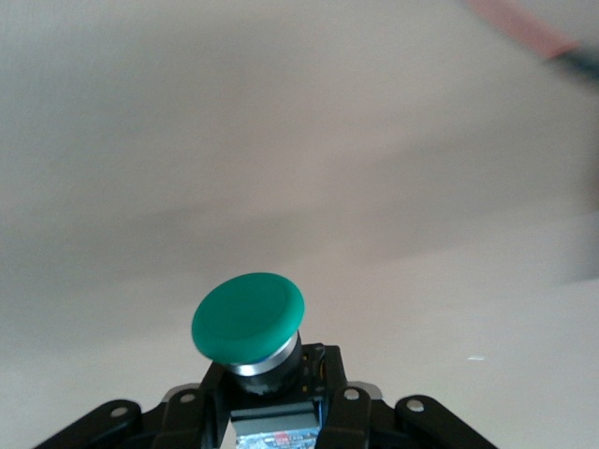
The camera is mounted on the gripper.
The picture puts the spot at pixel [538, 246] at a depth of 26.9 cm.
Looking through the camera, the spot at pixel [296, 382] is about 12.8 cm away.
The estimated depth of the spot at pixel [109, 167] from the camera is 22.0 cm.
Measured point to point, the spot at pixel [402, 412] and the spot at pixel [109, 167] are 20.7 cm apart.
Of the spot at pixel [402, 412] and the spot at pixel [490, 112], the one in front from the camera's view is the spot at pixel [402, 412].
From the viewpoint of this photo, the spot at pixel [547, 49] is 19.0 cm away.
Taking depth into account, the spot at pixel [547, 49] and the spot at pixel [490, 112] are 3.9 cm apart.
